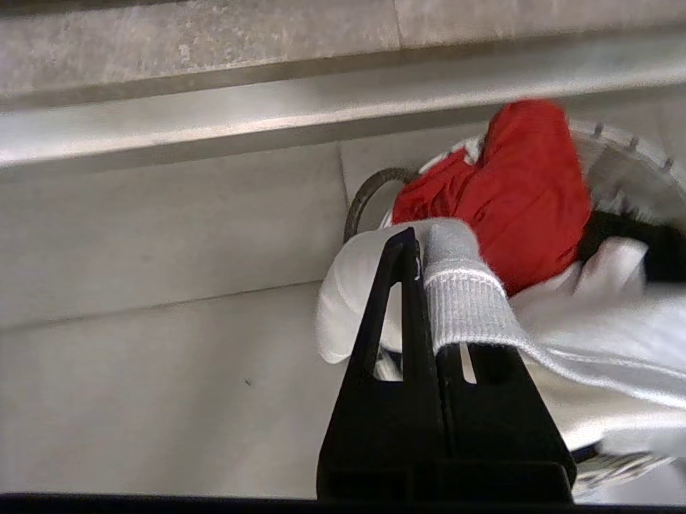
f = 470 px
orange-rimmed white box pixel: not in this picture
laundry basket position in the image: (669, 187)
distance camera to the spot at pixel (204, 318) (cm): 77
